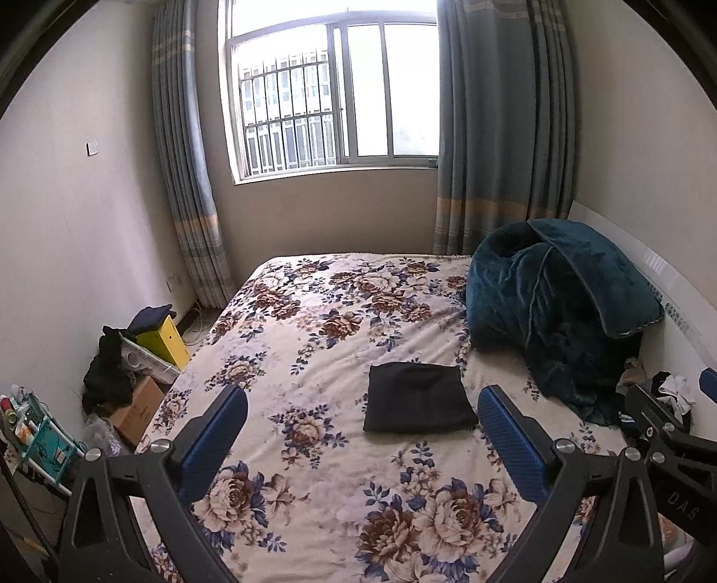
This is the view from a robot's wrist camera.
point (205, 349) depth:
1.02 m
point (265, 107) distance from lens:
1.50 m
point (431, 185) range from camera:
1.48 m
point (451, 455) camera range:
0.60 m
point (321, 375) distance from point (451, 455):
0.47 m
point (280, 302) camera range:
1.21 m
larger camera distance point (321, 375) or point (538, 204):
Point (538, 204)
